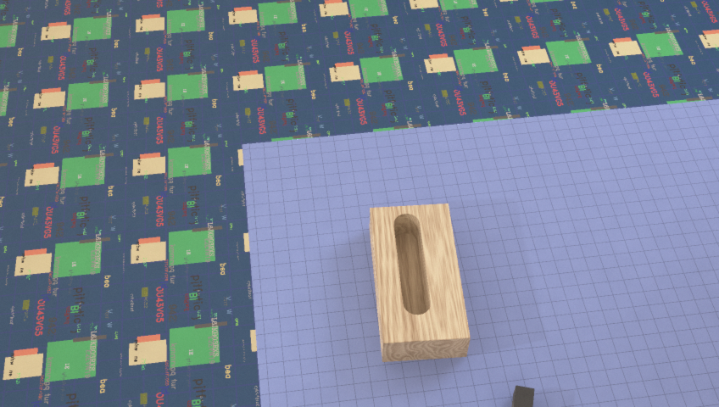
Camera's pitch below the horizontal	53°
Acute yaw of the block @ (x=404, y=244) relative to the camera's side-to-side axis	86°
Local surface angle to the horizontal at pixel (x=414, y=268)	0°
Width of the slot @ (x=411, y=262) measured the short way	29 millimeters
